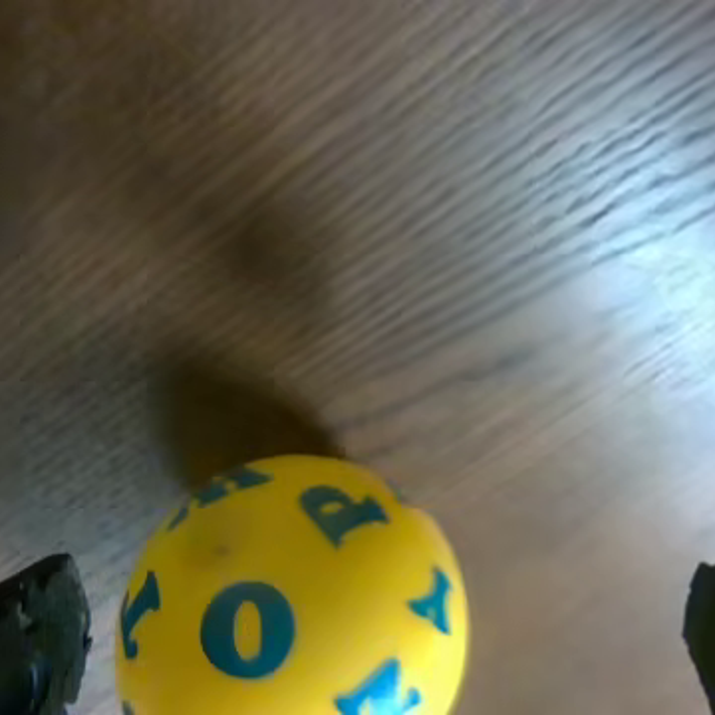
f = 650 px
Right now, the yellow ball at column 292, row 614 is 1.6 centimetres from the gripper tips.
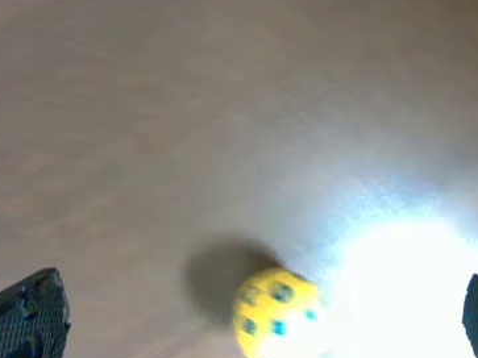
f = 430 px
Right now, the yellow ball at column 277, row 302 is 19.2 centimetres from the gripper tips.
